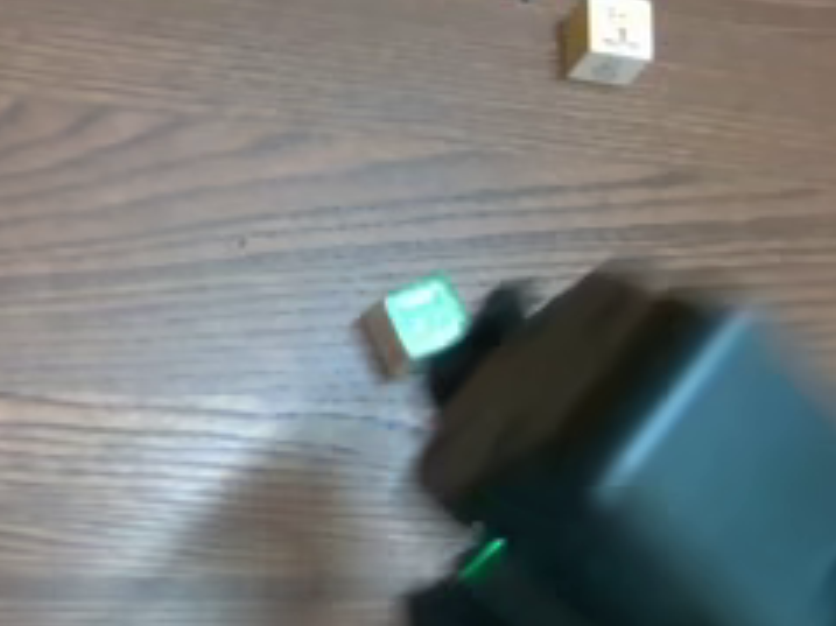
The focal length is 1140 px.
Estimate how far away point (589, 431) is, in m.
0.162
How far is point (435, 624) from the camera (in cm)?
28.4
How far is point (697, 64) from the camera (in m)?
0.554
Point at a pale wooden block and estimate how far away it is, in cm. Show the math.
Position in the image: (610, 22)
Edges: (564, 38), (652, 38)
Size in pixels = 652 - 564 = 88 px
True size ~ 3.9 cm
Depth = focal length * true size / size in pixels = 1140 * 3.9 / 88 = 50.5 cm
